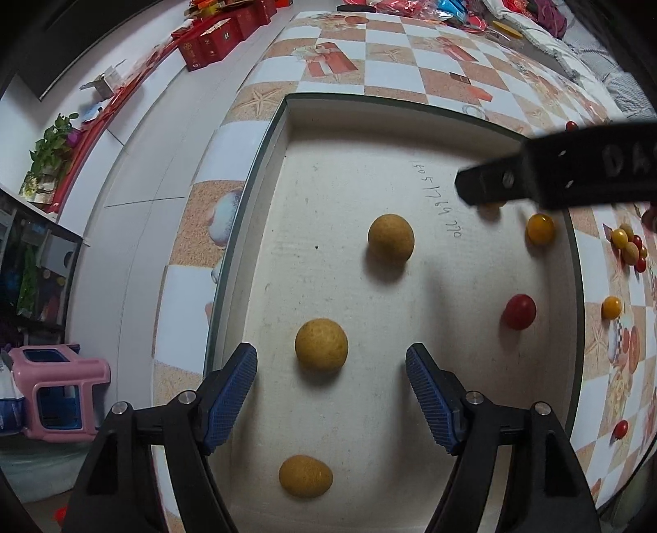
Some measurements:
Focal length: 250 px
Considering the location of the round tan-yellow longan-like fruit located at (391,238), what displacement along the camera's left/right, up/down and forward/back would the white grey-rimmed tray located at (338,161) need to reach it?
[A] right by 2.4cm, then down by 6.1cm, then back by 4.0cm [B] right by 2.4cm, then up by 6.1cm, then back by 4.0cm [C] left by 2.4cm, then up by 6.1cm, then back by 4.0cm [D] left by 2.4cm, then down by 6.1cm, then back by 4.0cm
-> [A]
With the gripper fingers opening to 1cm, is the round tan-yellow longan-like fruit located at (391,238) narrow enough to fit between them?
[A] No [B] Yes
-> [A]
